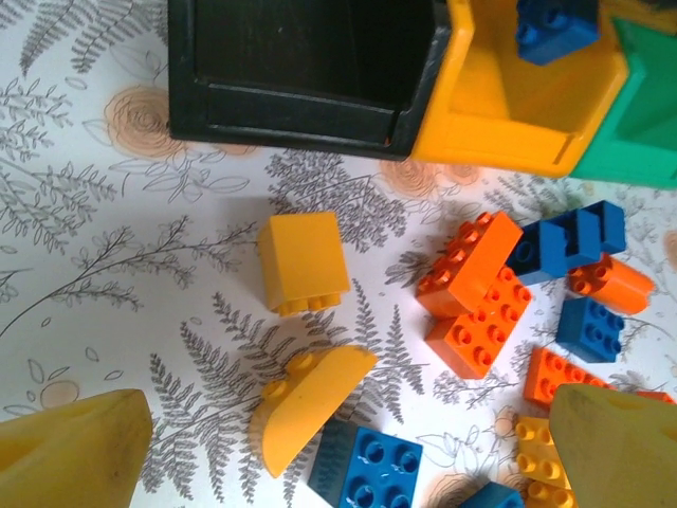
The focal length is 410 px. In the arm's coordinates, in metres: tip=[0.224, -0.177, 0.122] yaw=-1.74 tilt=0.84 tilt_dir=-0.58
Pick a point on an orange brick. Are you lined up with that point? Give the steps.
Orange brick: pixel (469, 341)
Spot straight below the gripper: (265, 396)
Error right in the image ≈ 0.105 m
Error up in the image ≈ 0.025 m
Image right, in the arm's axes = (cos(yaw), sin(yaw)) = (cos(-1.74), sin(-1.74)) = (-0.168, -0.986)
Image up, in the arm's axes = (-sin(yaw), cos(yaw)) = (0.986, -0.168)
Move = error right × image right + error up × image up = 0.105 × (-0.168, -0.986) + 0.025 × (0.986, -0.168) = (0.007, -0.108) m
Target = tip + move = (0.224, -0.177) + (0.007, -0.108) = (0.231, -0.285) m
Distance to move = √(0.007² + (-0.108)²) = 0.108 m
Lined up (within 0.02 m)? 0.108 ≥ 0.02, so no
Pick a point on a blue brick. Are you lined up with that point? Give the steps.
Blue brick: pixel (365, 468)
Spot straight below the gripper: (265, 396)
Error right in the image ≈ 0.038 m
Error up in the image ≈ -0.027 m
Image right, in the arm's axes = (cos(yaw), sin(yaw)) = (cos(-1.74), sin(-1.74)) = (-0.168, -0.986)
Image up, in the arm's axes = (-sin(yaw), cos(yaw)) = (0.986, -0.168)
Move = error right × image right + error up × image up = 0.038 × (-0.168, -0.986) + (-0.027) × (0.986, -0.168) = (-0.033, -0.033) m
Target = tip + move = (0.224, -0.177) + (-0.033, -0.033) = (0.191, -0.210) m
Distance to move = √((-0.033)² + (-0.033)²) = 0.047 m
Lined up (within 0.02 m)? 0.047 ≥ 0.02, so no
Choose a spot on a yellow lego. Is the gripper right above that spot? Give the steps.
Yellow lego: pixel (299, 246)
Spot straight below the gripper: (265, 396)
Error right in the image ≈ 0.010 m
Error up in the image ≈ 0.064 m
Image right, in the arm's axes = (cos(yaw), sin(yaw)) = (cos(-1.74), sin(-1.74)) = (-0.168, -0.986)
Image up, in the arm's axes = (-sin(yaw), cos(yaw)) = (0.986, -0.168)
Move = error right × image right + error up × image up = 0.010 × (-0.168, -0.986) + 0.064 × (0.986, -0.168) = (0.061, -0.021) m
Target = tip + move = (0.224, -0.177) + (0.061, -0.021) = (0.285, -0.198) m
Distance to move = √(0.061² + (-0.021)²) = 0.065 m
Lined up (within 0.02 m)? 0.065 ≥ 0.02, so no
